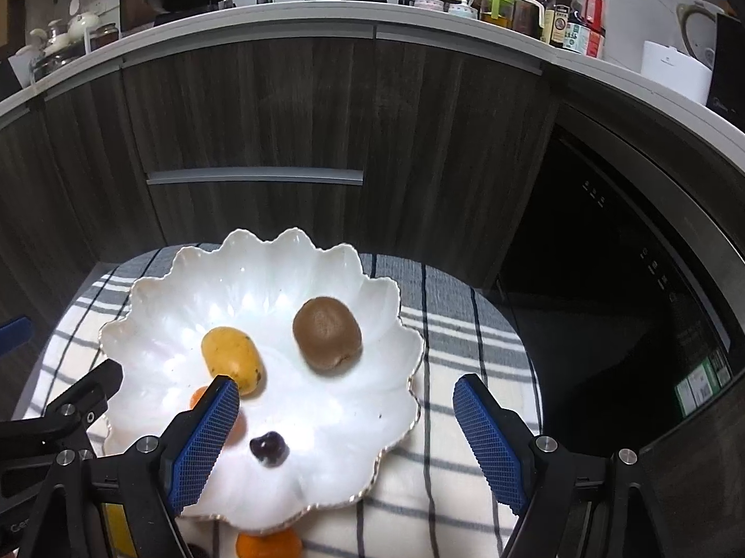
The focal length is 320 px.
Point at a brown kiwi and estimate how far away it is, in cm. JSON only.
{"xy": [327, 332], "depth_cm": 26.8}
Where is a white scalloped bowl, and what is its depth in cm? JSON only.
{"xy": [155, 297], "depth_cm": 28.9}
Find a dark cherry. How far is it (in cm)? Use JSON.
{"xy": [269, 449], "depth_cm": 21.6}
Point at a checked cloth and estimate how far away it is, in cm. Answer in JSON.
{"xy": [450, 520], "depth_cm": 19.9}
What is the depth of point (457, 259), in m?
0.883
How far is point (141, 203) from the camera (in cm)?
79.1
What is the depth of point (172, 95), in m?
0.574
